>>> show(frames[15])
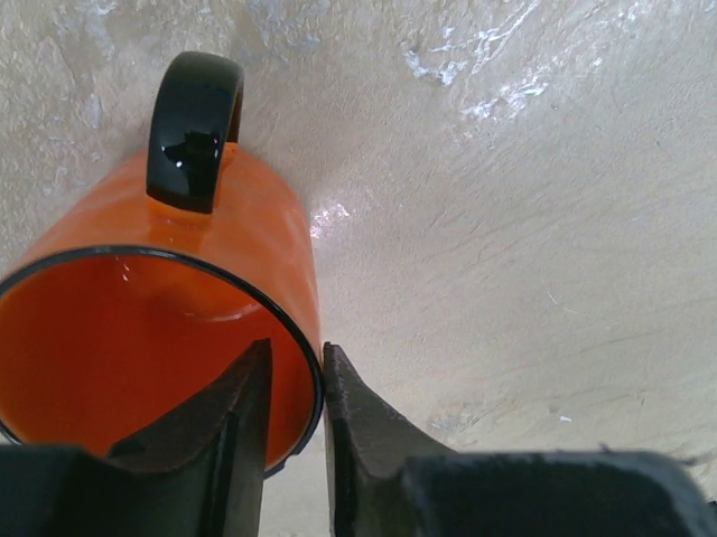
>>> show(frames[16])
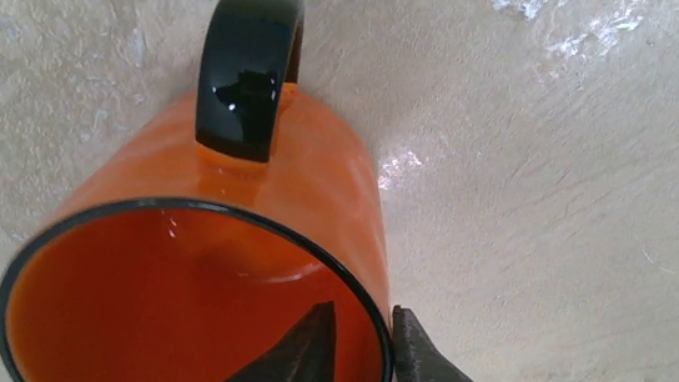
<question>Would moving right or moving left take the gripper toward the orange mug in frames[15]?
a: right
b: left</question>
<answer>b</answer>
